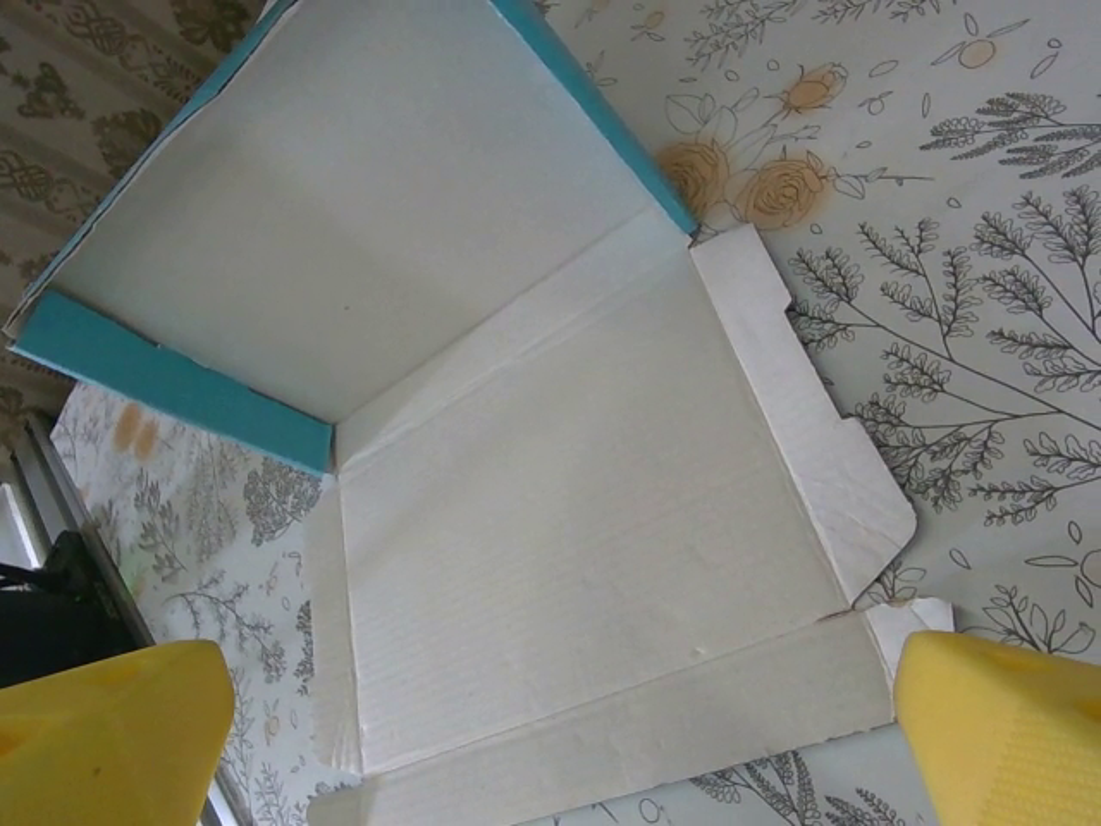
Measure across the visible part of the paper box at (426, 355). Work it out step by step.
Physical size ≈ 22.8 cm
Opposite edges: (237, 54), (689, 774)
Size in the image = √((689 - 237)² + (774 - 54)²) = 850 px
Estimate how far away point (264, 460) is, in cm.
35.9
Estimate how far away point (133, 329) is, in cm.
25.9
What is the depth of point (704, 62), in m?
0.257
